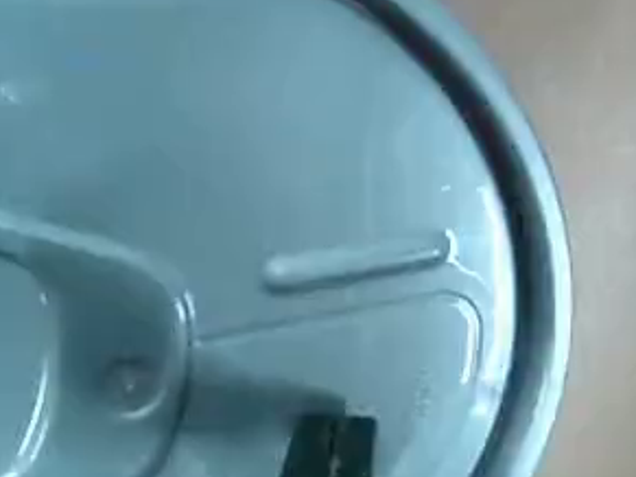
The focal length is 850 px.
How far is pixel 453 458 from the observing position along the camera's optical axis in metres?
0.173

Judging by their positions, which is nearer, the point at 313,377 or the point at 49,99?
the point at 49,99

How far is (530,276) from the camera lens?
16.8 centimetres

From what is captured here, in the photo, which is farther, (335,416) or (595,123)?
(595,123)

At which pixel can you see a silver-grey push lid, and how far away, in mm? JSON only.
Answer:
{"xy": [97, 305], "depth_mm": 155}

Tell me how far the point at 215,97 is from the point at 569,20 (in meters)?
0.267

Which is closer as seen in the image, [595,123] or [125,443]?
[125,443]

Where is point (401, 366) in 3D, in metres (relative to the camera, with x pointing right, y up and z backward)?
(0.016, -0.025, -0.167)

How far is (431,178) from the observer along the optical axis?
158 millimetres

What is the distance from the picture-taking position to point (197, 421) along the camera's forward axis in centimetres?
16.3

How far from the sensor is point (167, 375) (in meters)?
0.159

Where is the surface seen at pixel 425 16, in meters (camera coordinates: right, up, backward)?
(0.019, 0.039, -0.145)

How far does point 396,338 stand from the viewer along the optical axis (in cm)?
16.5

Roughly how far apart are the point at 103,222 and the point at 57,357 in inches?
1.02

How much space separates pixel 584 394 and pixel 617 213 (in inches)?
3.74

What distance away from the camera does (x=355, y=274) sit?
6.34 inches

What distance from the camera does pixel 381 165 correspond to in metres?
0.156

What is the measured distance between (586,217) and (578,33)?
88mm
